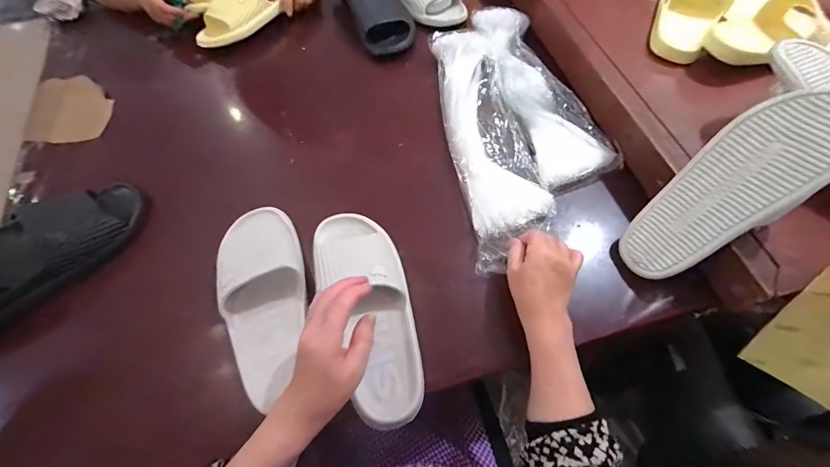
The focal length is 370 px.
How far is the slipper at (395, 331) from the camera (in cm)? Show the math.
Edge pixels: (339, 213), (402, 424)
Actual size across the line of sight ~ 28.2 cm
Apparent size = sqrt((402 - 339)**2 + (424 - 213)**2) = 220 px
Depth = focal length * actual size / apparent size = 370 * 28.2 / 220 = 47.4 cm
